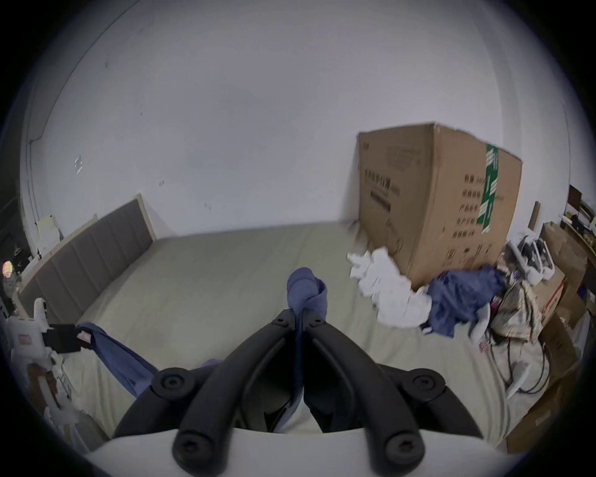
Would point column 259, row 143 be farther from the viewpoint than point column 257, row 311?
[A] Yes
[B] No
A
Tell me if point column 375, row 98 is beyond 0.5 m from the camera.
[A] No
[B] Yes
B
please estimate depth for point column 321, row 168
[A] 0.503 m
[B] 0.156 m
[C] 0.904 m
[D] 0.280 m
C
